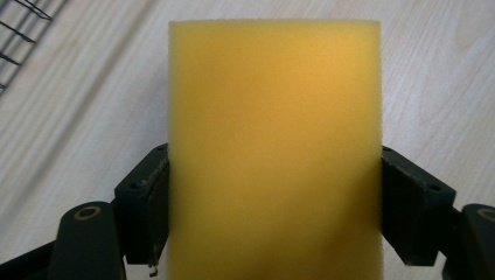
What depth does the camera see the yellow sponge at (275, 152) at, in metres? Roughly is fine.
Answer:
0.07 m
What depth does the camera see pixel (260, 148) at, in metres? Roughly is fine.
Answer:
0.07 m
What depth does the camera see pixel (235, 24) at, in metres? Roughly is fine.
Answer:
0.07 m
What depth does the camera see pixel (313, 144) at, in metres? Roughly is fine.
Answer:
0.07 m
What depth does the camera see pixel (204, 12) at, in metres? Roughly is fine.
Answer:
0.13 m
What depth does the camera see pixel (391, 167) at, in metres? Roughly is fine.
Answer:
0.08 m
